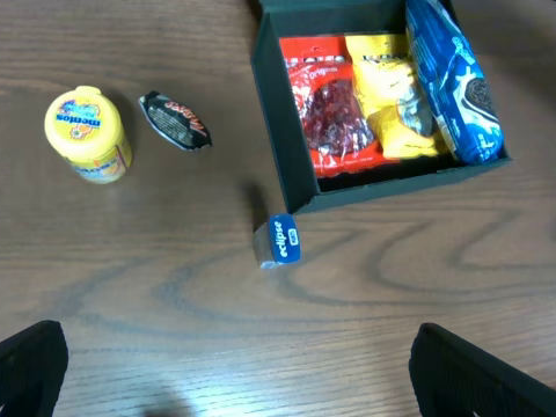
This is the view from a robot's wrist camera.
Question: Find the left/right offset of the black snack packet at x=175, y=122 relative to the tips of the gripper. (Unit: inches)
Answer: Roughly 2.4 in to the left.

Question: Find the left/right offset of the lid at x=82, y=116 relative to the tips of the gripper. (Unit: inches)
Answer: Roughly 4.5 in to the left.

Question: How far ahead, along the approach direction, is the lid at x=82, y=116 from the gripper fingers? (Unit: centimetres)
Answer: 21.4 cm more.

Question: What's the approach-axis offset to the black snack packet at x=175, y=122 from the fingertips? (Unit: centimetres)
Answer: The black snack packet at x=175, y=122 is 30.4 cm ahead.

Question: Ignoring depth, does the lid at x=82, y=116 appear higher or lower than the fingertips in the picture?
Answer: The lid at x=82, y=116 is higher in the picture.

